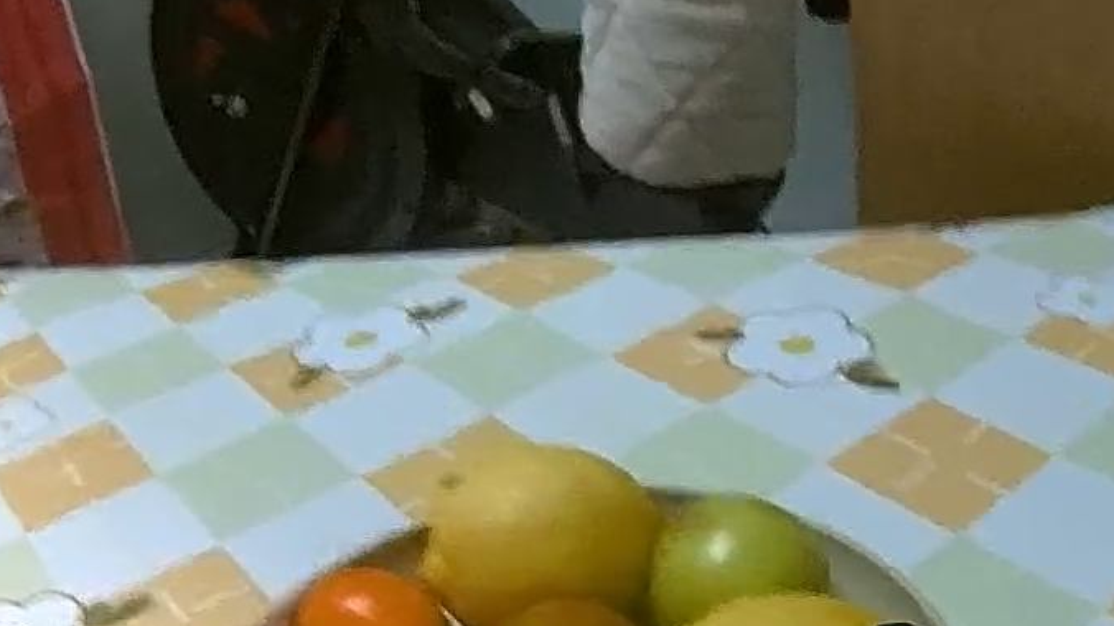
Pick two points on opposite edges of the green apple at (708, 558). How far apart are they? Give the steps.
True span ~ 4.2 cm
Edge pixels: (651, 574), (813, 531)
Span in pixels = sqrt((813 - 651)**2 + (574 - 531)**2) = 168 px
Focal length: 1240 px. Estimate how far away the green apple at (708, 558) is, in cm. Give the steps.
Distance from the camera = focal length * true span / span in pixels = 1240 * 4.2 / 168 = 31.0 cm
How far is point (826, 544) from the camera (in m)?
0.32
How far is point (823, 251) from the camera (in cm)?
52.4
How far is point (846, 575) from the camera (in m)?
0.31
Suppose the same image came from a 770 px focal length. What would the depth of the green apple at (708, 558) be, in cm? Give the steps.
Distance from the camera = focal length * true span / span in pixels = 770 * 4.2 / 168 = 19.2 cm
